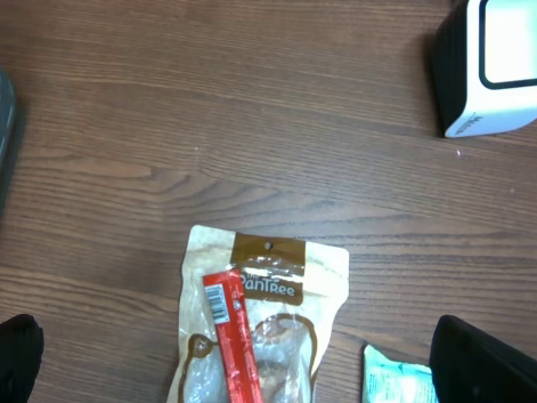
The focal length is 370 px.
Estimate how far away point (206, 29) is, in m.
0.41
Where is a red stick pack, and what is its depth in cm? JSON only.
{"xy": [224, 284], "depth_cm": 32.5}
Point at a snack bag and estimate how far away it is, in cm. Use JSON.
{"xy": [294, 271], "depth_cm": 34.2}
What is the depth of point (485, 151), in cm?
38.4
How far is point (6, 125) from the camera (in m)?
0.33
